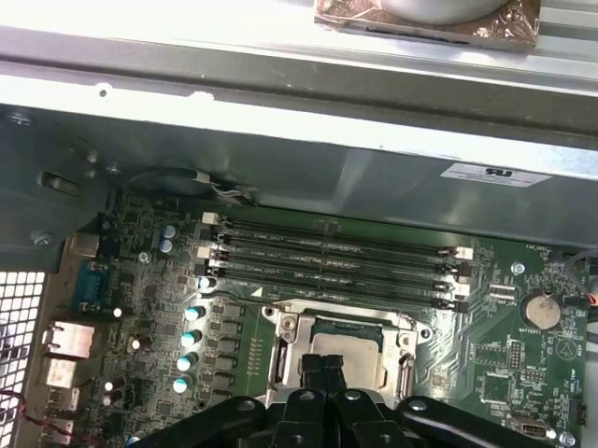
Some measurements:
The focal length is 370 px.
Input: Estimate depth: pixel (576,184).
A. 11.7 centimetres B. 7.4 centimetres
Output: A
Input: Is pixel (241,208) at less than 40 centimetres from the camera?
A. Yes B. No
Output: A
Input: From the camera, how far is pixel (191,219)?
A. 50.0 centimetres B. 23.2 centimetres
Output: B
Input: is pixel (313,241) nearer to camera compared to pixel (212,177)
A. Yes B. No
Output: B
